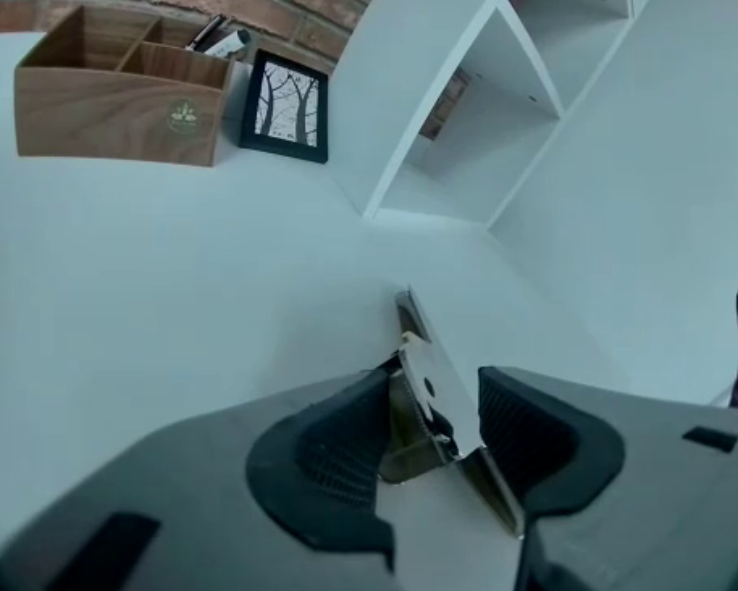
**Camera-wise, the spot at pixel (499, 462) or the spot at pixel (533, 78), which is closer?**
the spot at pixel (499, 462)

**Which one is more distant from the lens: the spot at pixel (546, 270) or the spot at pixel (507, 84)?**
the spot at pixel (546, 270)

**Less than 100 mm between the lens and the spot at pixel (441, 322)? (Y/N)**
N

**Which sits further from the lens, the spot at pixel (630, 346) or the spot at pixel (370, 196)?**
the spot at pixel (630, 346)

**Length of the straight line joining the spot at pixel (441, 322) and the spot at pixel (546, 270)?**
roughly 402 mm

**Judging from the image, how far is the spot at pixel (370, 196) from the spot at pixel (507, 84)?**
roughly 327 mm

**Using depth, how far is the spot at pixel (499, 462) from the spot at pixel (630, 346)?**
roughly 514 mm

